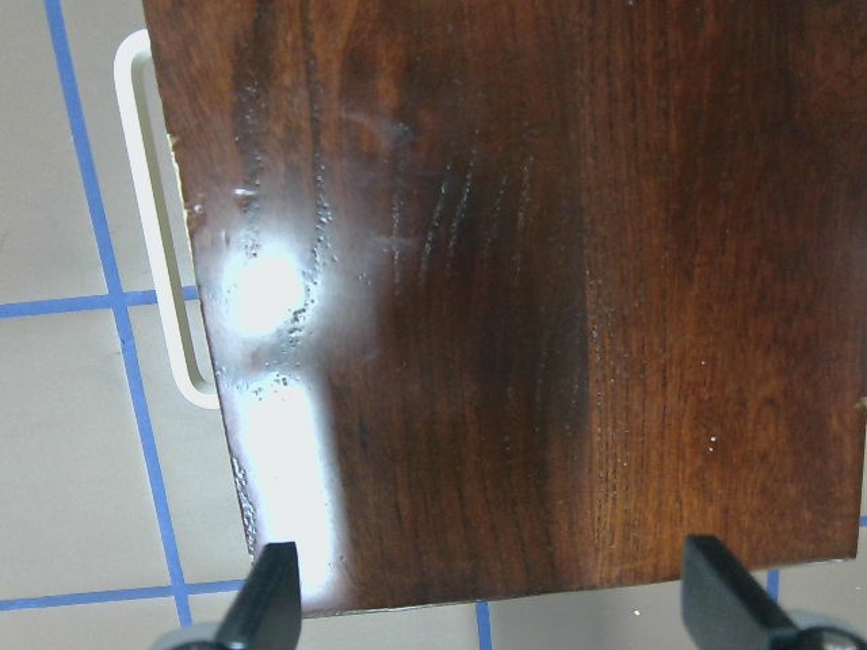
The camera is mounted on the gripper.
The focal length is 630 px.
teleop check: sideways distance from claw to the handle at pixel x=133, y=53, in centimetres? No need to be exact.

Left: 14 centimetres.

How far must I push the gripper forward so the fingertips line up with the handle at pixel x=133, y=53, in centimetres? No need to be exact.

~12 centimetres.

